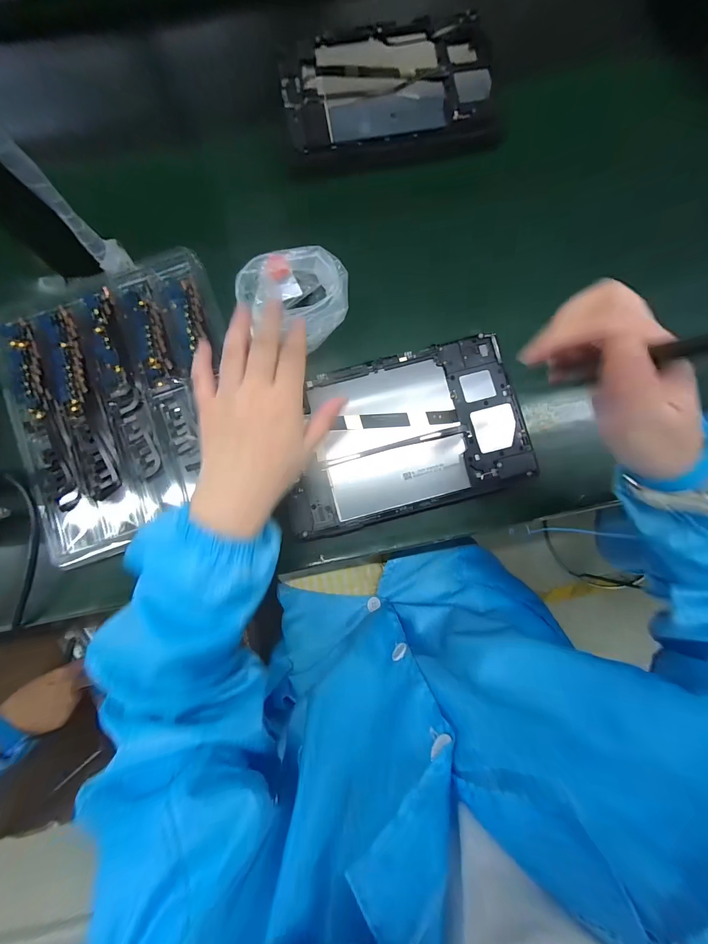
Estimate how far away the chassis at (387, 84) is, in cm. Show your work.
Edge pixels: (281, 100), (491, 70)
Actual size ≈ 24.0 cm
Size in the image = √((491 − 281)² + (100 − 70)²) = 212 px
Focal length ≈ 330 px
Distance = focal length × actual size ÷ size in the image = 330 × 24.0 ÷ 212 = 37.4 cm
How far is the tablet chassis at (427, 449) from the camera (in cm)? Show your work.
Edge pixels: (288, 502), (529, 436)
Actual size ≈ 24.5 cm
Size in the image = √((529 − 288)² + (502 − 436)²) = 250 px
Distance = focal length × actual size ÷ size in the image = 330 × 24.5 ÷ 250 = 32.3 cm
